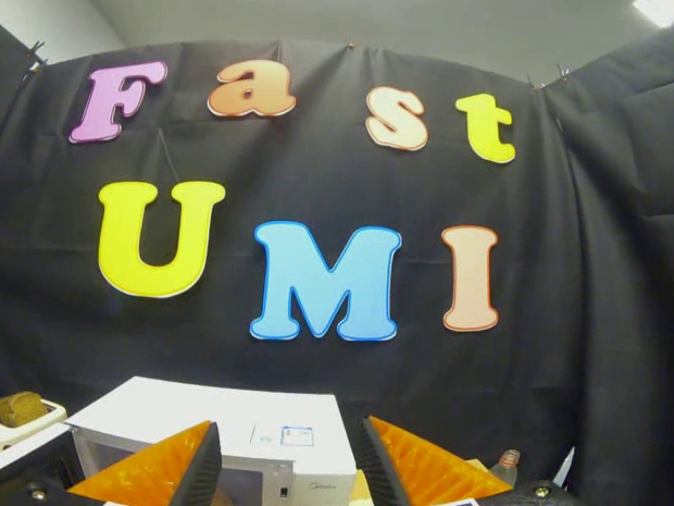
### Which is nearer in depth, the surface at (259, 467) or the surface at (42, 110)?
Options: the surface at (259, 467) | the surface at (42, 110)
the surface at (259, 467)

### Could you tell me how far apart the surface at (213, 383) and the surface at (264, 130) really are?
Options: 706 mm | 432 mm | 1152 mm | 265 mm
706 mm

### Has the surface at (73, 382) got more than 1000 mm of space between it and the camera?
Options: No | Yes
No

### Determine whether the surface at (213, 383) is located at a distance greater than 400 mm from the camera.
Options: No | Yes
Yes

